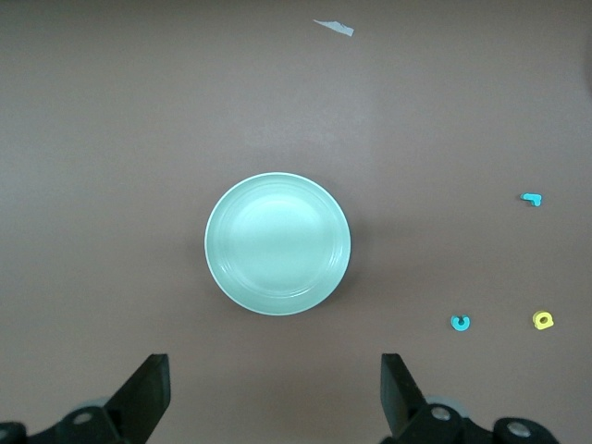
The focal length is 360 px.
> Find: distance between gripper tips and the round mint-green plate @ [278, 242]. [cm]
35
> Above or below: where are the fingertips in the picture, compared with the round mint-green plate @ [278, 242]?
below
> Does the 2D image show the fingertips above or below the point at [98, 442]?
above
